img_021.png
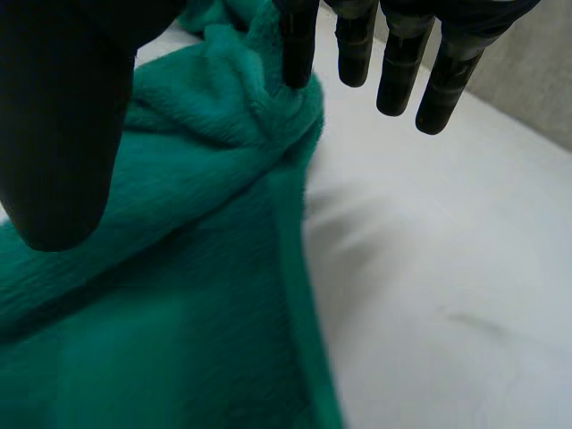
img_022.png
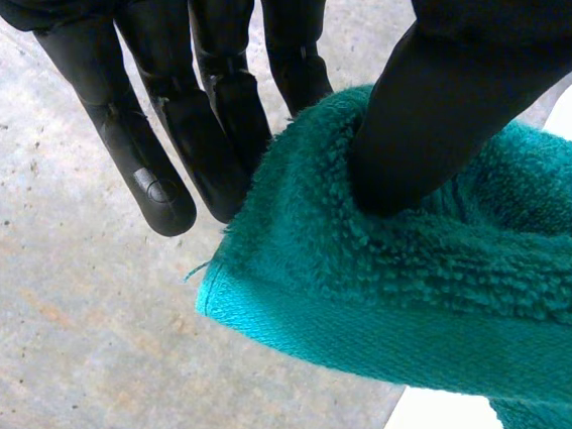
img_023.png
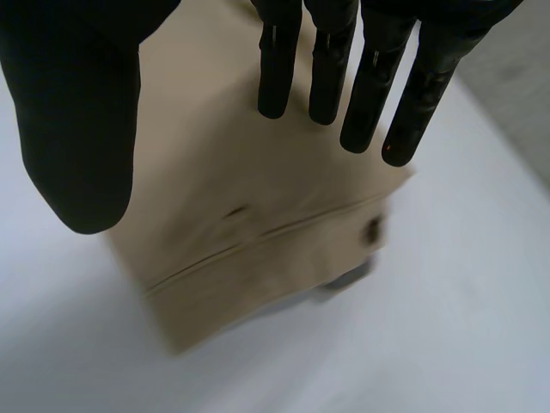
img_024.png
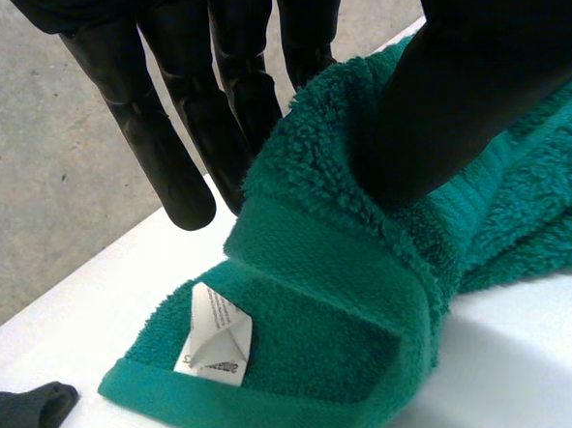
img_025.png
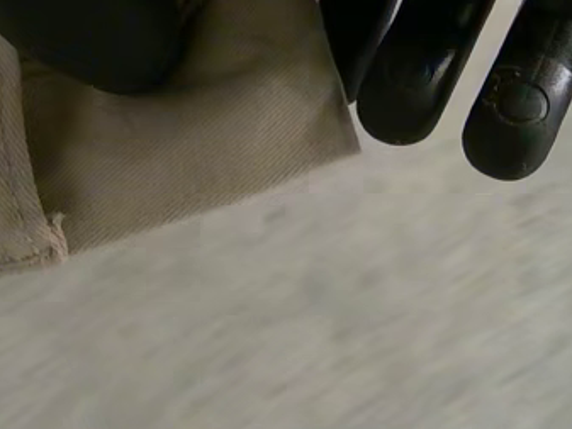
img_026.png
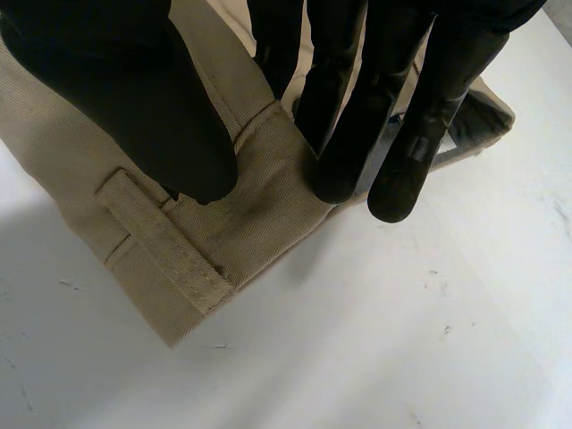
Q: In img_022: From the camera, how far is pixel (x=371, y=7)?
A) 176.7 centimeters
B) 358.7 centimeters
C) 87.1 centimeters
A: C
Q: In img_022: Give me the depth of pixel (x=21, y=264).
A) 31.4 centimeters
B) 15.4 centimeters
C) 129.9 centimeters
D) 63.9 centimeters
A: D
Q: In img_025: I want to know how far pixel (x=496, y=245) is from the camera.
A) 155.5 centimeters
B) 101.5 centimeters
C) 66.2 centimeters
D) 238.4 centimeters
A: C
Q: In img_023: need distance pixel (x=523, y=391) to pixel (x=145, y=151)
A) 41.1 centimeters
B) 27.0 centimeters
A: A
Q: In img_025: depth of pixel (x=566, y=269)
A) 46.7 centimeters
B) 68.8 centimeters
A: B
